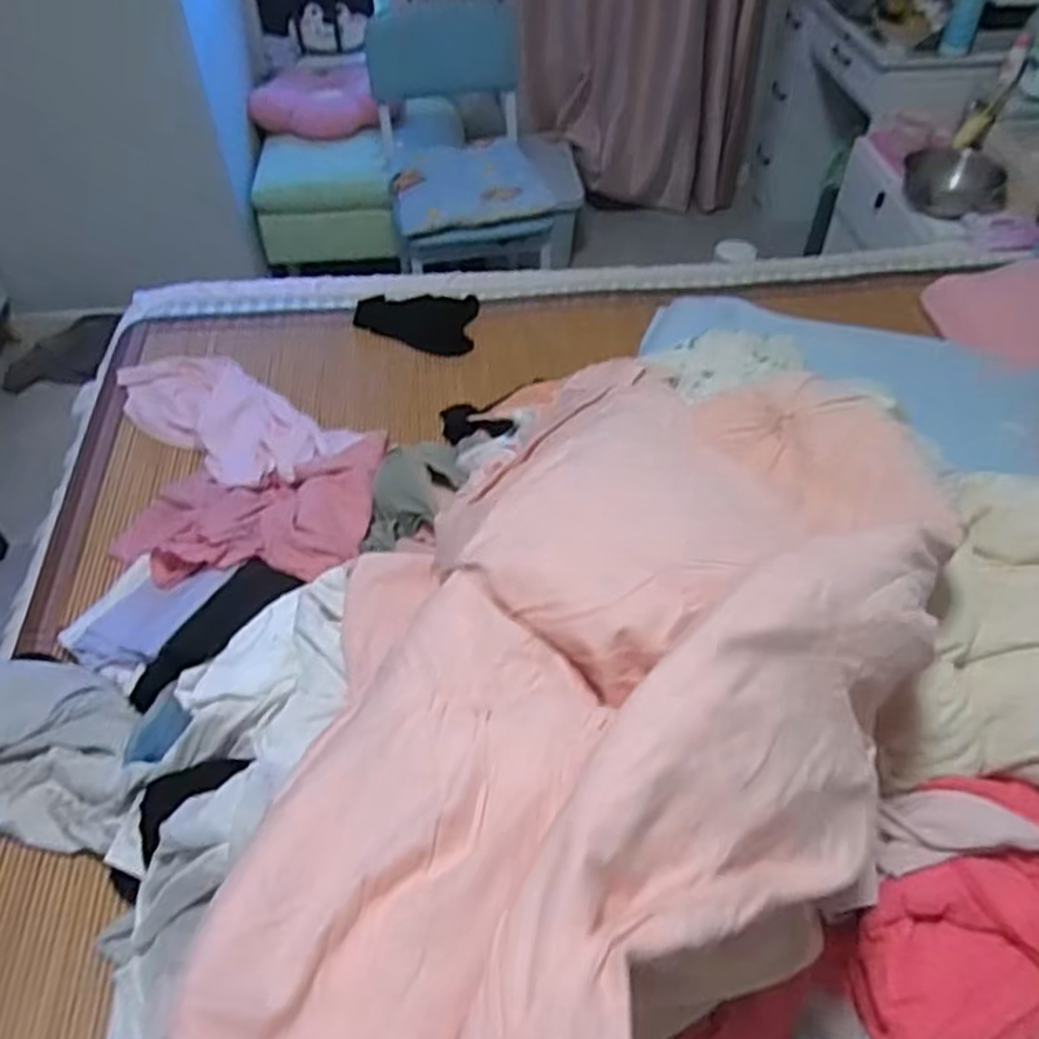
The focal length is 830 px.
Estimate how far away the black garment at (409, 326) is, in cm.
166.7
